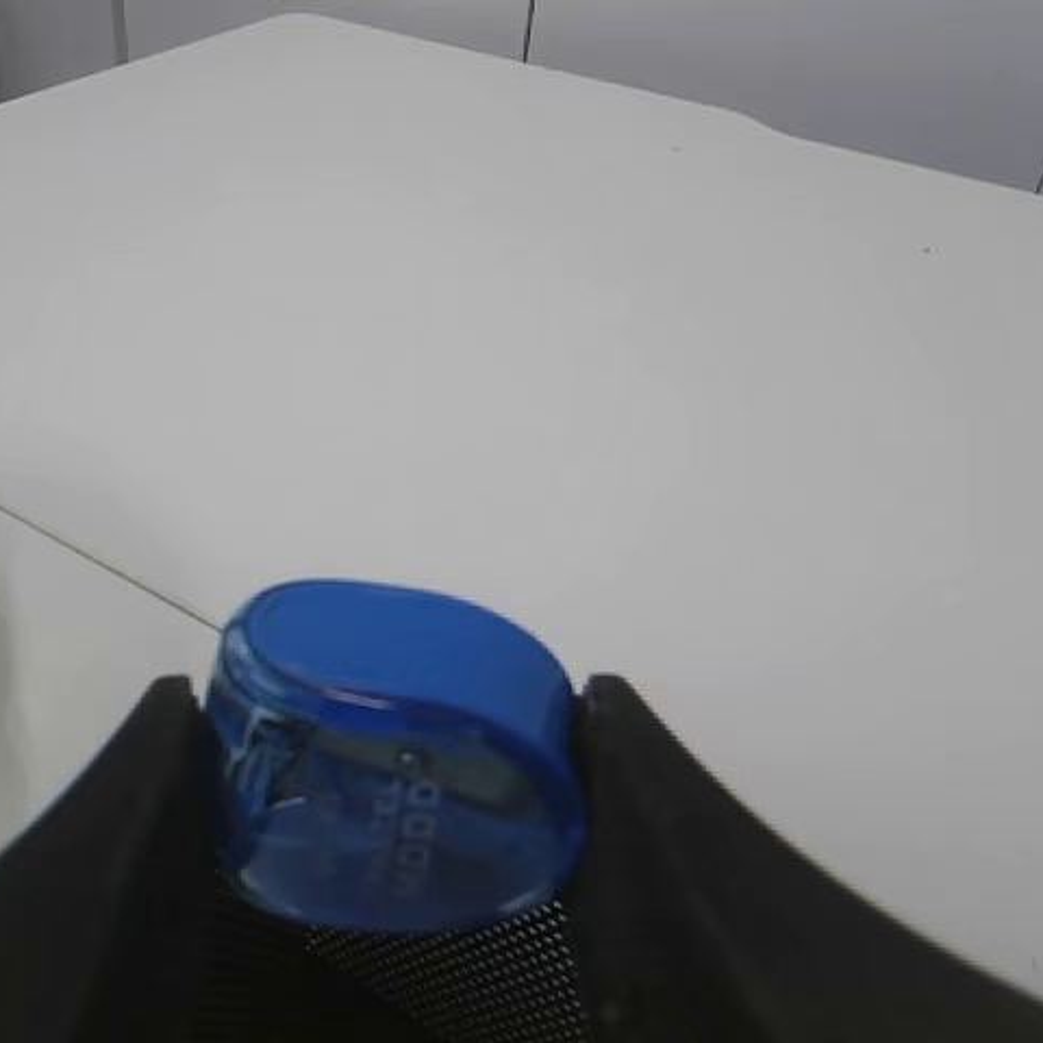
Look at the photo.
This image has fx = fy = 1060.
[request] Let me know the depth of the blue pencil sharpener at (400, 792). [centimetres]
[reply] 10.8 cm or so.
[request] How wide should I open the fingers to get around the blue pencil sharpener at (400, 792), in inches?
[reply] Best guess: 1.4 in.
